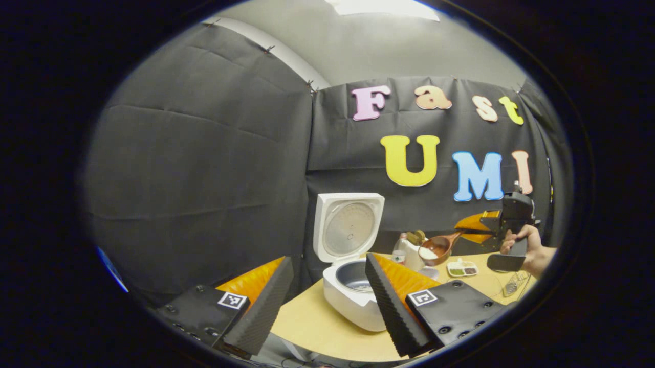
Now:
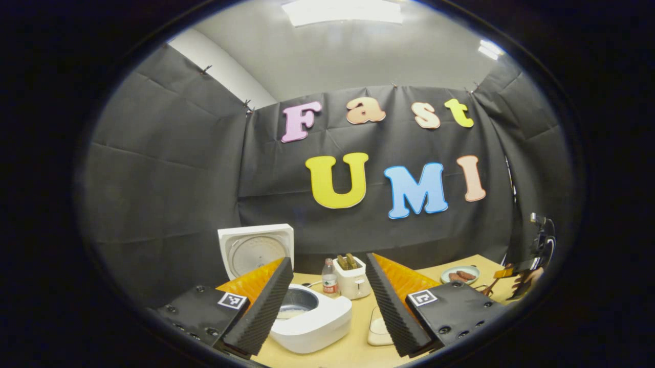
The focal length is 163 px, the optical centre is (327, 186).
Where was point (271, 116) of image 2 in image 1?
[339, 96]
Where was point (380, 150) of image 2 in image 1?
[448, 135]
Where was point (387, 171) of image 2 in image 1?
[455, 156]
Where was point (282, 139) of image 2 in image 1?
[353, 117]
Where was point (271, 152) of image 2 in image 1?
[343, 128]
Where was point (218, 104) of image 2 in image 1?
[285, 80]
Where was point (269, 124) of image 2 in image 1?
[338, 103]
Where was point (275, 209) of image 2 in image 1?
[346, 184]
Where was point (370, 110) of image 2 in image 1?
[437, 97]
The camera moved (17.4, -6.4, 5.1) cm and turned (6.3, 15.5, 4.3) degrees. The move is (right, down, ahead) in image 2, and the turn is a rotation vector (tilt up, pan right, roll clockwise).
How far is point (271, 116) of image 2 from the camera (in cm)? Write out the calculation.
Same point in image 1: (339, 96)
Lens distortion: too large to triangulate
Estimated depth: about 115.9 cm
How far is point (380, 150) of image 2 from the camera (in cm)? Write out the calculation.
Same point in image 1: (448, 135)
Lens distortion: too large to triangulate
Estimated depth: about 90.1 cm
